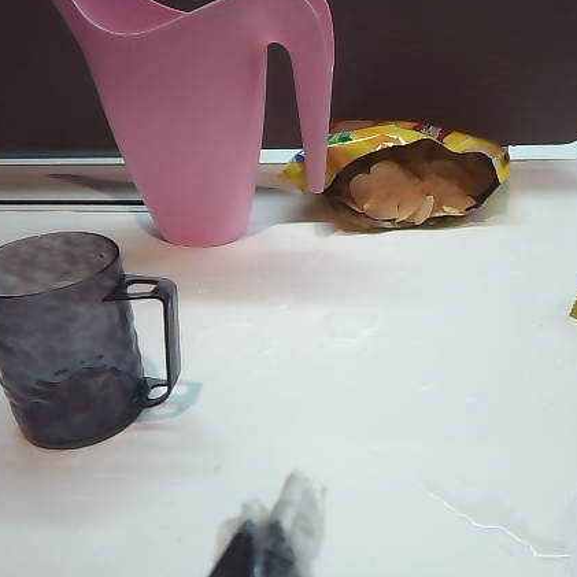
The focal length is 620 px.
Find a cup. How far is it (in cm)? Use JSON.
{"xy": [48, 296], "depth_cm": 29.7}
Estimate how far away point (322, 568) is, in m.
0.27
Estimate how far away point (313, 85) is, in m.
0.48
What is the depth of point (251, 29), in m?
0.46
